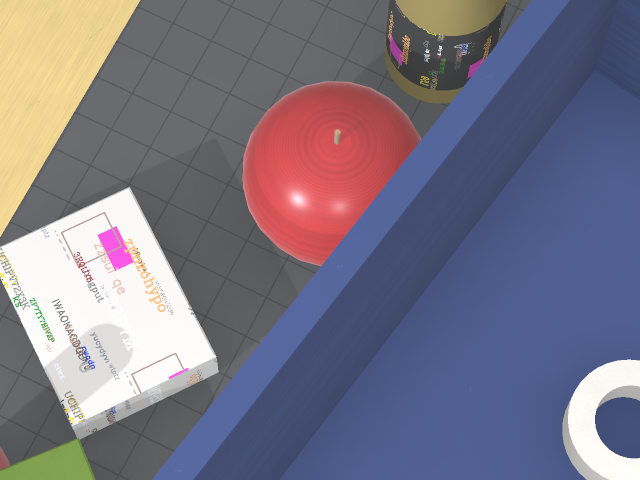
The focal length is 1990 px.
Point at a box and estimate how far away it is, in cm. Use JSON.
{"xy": [105, 313], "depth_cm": 85.5}
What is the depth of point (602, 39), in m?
0.88
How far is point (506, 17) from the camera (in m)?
0.93
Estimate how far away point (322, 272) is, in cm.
71.1
